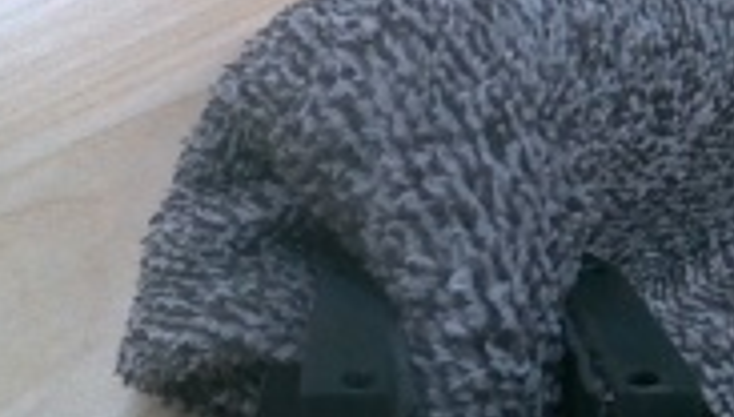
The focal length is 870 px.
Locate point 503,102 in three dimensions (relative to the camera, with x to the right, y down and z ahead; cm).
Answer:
(1.4, -1.1, 8.9)

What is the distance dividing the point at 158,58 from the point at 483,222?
95 millimetres

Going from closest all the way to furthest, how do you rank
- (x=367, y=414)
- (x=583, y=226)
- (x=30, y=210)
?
(x=367, y=414) < (x=583, y=226) < (x=30, y=210)

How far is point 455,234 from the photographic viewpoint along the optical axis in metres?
0.084

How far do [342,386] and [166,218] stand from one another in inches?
1.70

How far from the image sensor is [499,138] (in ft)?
0.288

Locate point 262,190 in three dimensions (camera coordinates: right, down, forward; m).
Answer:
(-0.012, -0.002, 0.100)

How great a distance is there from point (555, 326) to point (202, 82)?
95 mm

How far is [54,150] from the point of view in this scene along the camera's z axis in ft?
0.478

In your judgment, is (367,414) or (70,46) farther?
(70,46)

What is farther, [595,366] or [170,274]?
[170,274]

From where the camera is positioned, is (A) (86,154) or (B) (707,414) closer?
(B) (707,414)

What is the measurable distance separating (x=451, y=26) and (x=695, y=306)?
0.047 meters

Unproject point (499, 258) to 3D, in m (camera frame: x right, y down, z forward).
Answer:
(0.013, 0.005, 0.083)

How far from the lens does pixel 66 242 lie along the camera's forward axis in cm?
13.7

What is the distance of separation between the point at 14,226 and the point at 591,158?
0.091 m

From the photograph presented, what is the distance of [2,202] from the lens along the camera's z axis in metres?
0.139

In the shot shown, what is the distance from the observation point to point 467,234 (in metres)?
0.084

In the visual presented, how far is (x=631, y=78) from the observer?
0.095 metres

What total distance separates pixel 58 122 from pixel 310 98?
0.074m

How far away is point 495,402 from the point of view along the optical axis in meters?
0.079

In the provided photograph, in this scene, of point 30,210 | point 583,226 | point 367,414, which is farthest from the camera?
point 30,210

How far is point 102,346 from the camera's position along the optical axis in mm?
128
